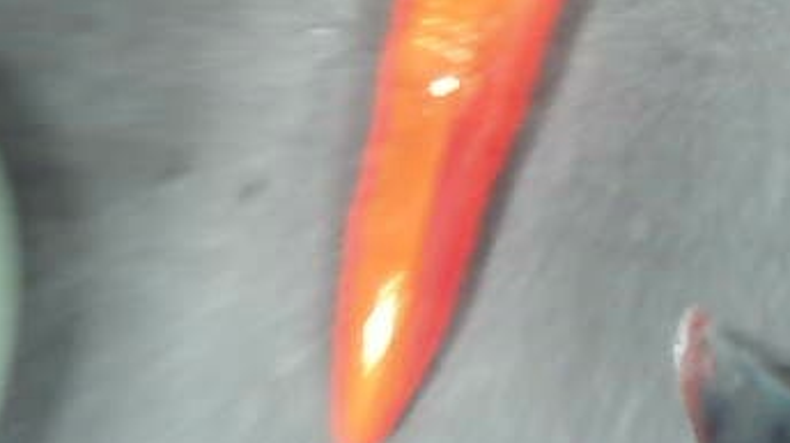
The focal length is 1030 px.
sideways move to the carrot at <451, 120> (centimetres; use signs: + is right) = +3
